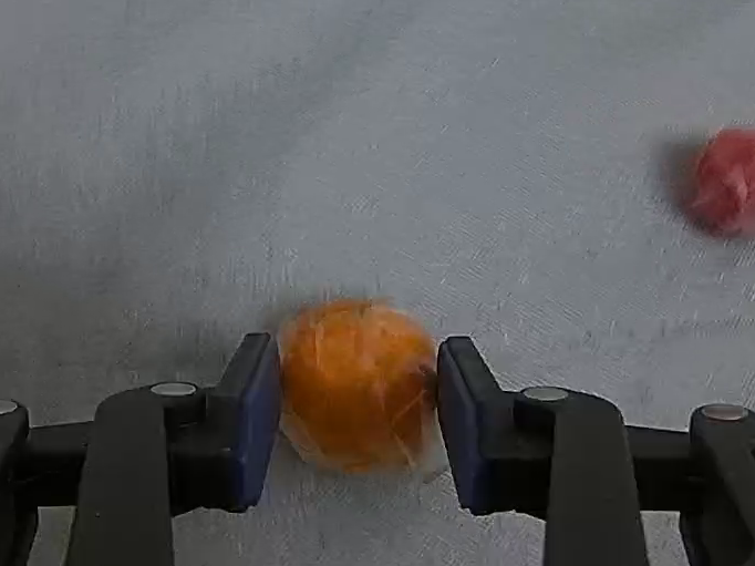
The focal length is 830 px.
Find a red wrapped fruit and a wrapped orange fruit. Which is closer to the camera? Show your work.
Red wrapped fruit: pixel (743, 183), depth ≈ 20.5 cm
Wrapped orange fruit: pixel (352, 397), depth ≈ 14.9 cm
Comparison: 14.9 < 20.5
Closer: wrapped orange fruit
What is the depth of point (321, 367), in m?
0.151
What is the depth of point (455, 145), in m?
0.229
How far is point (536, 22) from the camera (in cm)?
25.1
